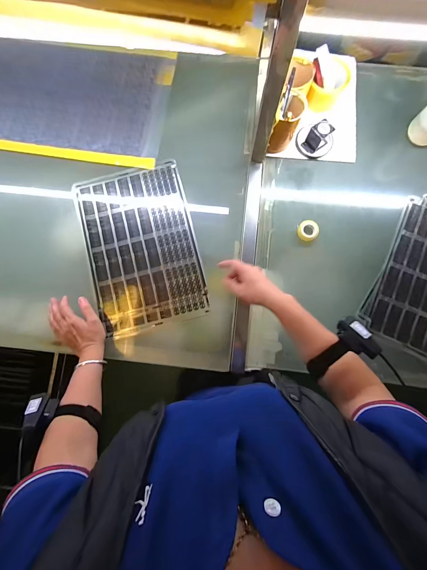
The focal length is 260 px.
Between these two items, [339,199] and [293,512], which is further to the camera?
[339,199]

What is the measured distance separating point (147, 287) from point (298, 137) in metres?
0.503

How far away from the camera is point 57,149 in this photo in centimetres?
60.6

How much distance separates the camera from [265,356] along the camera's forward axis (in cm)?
55.4

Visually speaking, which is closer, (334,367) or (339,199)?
(334,367)

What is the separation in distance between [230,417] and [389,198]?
62.0 cm

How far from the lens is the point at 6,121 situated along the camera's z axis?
2.105 feet

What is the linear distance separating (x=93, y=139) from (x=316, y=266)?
0.606 meters

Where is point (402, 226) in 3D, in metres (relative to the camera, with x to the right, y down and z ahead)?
(0.431, -0.132, 0.588)

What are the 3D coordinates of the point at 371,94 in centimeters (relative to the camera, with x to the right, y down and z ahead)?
(39.5, -47.6, 64.6)

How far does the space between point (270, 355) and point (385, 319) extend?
0.261 metres

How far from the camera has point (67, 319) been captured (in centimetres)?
52.9

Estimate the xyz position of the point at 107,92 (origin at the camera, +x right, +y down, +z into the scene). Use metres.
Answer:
(-0.264, -0.478, 0.641)

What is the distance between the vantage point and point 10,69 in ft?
2.136

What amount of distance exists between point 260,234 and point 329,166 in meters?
0.240

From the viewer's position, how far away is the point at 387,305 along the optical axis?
1.845 feet

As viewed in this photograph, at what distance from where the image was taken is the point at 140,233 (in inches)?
23.28

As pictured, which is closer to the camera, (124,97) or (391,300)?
(391,300)

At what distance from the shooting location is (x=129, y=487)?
0.674 ft

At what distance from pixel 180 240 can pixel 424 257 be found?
550 mm

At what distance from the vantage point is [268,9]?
31.8cm

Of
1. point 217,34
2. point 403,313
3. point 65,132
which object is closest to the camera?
point 217,34

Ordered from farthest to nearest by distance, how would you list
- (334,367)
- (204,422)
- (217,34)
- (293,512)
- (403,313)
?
(403,313) > (334,367) > (217,34) > (204,422) > (293,512)
